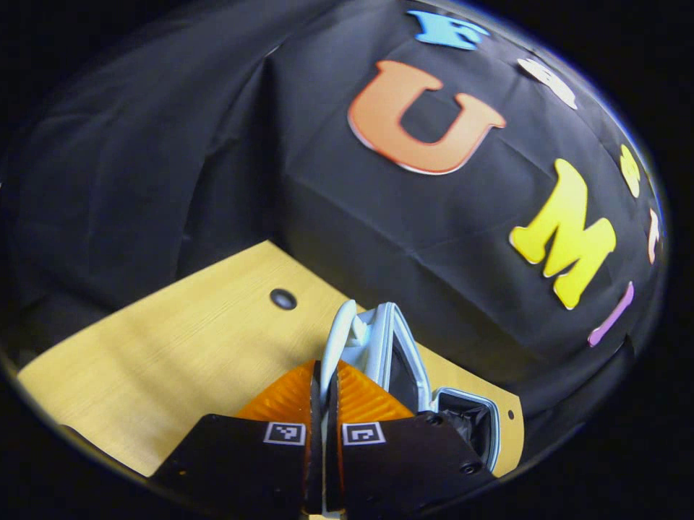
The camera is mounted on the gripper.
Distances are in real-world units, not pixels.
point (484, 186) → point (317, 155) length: 0.342 m.
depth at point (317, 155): 0.425 m.
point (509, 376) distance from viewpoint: 0.477 m.
